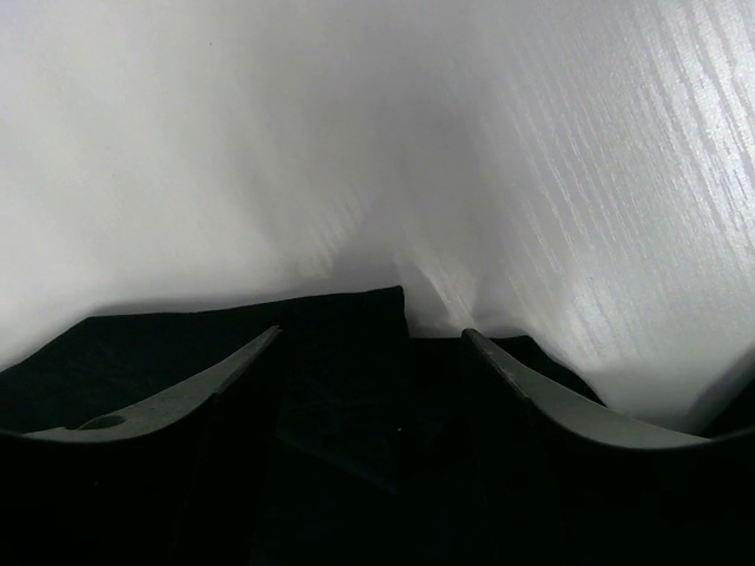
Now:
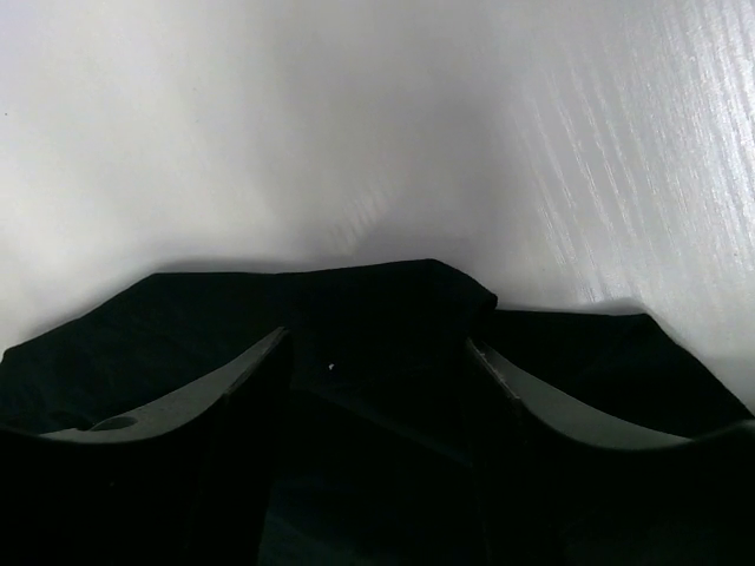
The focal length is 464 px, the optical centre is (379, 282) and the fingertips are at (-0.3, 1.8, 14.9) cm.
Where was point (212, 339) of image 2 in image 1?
[144, 377]
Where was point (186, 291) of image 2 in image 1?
[118, 333]
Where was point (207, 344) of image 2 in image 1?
[139, 383]
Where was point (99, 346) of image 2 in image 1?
[39, 390]
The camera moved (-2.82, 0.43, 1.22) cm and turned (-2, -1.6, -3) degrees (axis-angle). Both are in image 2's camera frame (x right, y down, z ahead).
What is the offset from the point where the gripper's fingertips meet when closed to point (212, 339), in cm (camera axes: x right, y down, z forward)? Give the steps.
In image 1: (144, 377)
Lens distortion: small
With the camera's turn undone = (144, 377) rotated by (2, 1.6, 3) degrees = (157, 347)
Disparity in x = 157 - 212 = -55 px
Pixels from centre = 157 - 379 = -222 px
Depth = (focal length * move right - pixels from centre * move ahead) / disparity = (464 * (-2.82) - (-222) * 1.22) / (-55) = (-1308.48 - (-270.84)) / (-55) = -1037.64 / (-55) = 18.9 cm
Right of the camera = (x - centre x) * depth / focal length = (212 - 379) * 18.9 / 464 = -6.8 cm
Down from the camera = (y - centre y) * depth / focal length = (339 - 282) * 18.9 / 464 = 2.3 cm
From the fingertips = (right, down, depth) - fingertips = (-6.8, 2.3, 18.9) - (-0.3, 1.8, 14.9) = (-6.5, 0.5, 4.0) cm
Between the fingers? no
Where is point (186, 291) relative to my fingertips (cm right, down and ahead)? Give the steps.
In image 1: (118, 333)
Lens distortion: small
With the camera's turn undone = (118, 333) rotated by (2, 1.6, 3) degrees = (134, 303)
Disparity in x = 134 - 186 = -52 px
Pixels from centre = 134 - 379 = -245 px
Depth = (focal length * move right - pixels from centre * move ahead) / disparity = (464 * (-2.82) - (-245) * 1.22) / (-52) = (-1308.48 - (-298.9)) / (-52) = -1009.58 / (-52) = 19.4 cm
Right of the camera = (x - centre x) * depth / focal length = (186 - 379) * 19.4 / 464 = -8.1 cm
Down from the camera = (y - centre y) * depth / focal length = (291 - 282) * 19.4 / 464 = 0.4 cm
From the fingertips = (right, down, depth) - fingertips = (-8.1, 0.4, 19.4) - (-0.3, 1.8, 14.9) = (-7.8, -1.4, 4.5) cm
Between the fingers? no
